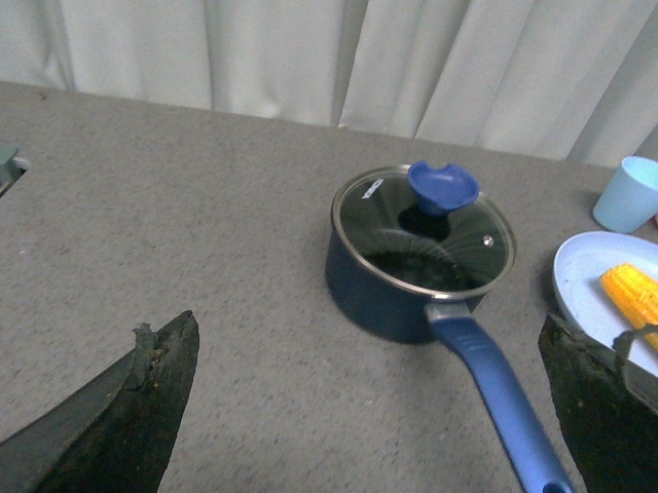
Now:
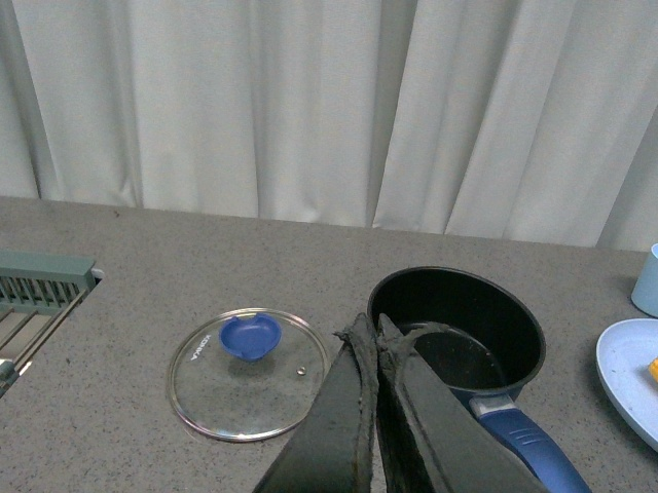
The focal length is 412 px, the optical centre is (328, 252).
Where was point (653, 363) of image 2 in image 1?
[605, 274]
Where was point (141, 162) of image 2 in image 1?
[67, 32]
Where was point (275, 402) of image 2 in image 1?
[225, 304]
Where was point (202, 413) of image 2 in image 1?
[145, 315]
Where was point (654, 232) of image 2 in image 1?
[623, 149]
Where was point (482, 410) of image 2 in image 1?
[435, 315]
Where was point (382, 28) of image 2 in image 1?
out of view
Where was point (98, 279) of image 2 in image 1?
[23, 170]
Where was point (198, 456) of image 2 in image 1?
hidden
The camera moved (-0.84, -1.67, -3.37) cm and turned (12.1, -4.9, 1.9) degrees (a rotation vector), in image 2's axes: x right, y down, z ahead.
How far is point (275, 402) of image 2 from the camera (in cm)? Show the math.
Match in image 1: (225, 304)
Lens distortion: small
Corrected for the turn = (225, 304) rotated by (-12.1, 4.9, -1.9) degrees = (261, 397)
Disparity in x = 261 - 275 = -14 px
Pixels from centre = 261 - 328 = -67 px
Depth = (focal length * move right - pixels from centre * move ahead) / disparity = (412 * (-0.84) - (-67) * (-3.37)) / (-14) = (-346.08 - 225.79) / (-14) = -571.87 / (-14) = 40.8 cm
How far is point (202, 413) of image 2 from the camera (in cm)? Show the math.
Match in image 1: (145, 315)
Lens distortion: small
Corrected for the turn = (145, 315) rotated by (-12.1, 4.9, -1.9) degrees = (180, 410)
Disparity in x = 180 - 202 = -22 px
Pixels from centre = 180 - 328 = -148 px
Depth = (focal length * move right - pixels from centre * move ahead) / disparity = (412 * (-0.84) - (-148) * (-3.37)) / (-22) = (-346.08 - 498.76) / (-22) = -844.84 / (-22) = 38.4 cm
